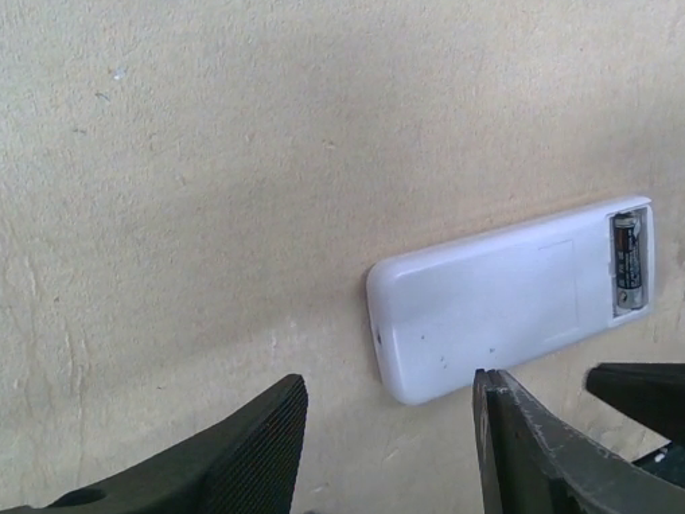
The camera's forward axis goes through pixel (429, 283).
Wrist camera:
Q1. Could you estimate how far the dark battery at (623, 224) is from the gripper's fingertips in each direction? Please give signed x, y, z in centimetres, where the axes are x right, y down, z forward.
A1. (8.9, -4.9, 9.1)

